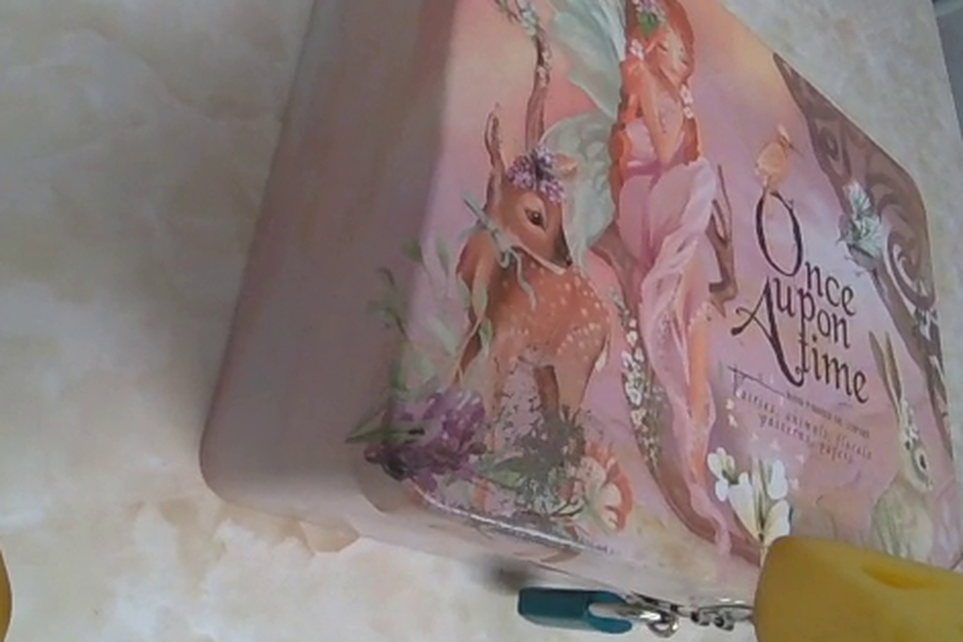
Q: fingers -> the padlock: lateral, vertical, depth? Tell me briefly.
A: 0.056 metres to the right, 0.115 metres down and 0.098 metres forward.
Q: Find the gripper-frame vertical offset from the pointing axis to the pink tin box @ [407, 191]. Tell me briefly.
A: Looks like 0.016 metres up.
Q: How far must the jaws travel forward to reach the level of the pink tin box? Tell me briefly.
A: Approx. 0.087 metres.
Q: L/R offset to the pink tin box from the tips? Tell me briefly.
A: 0.005 metres to the right, more or less.
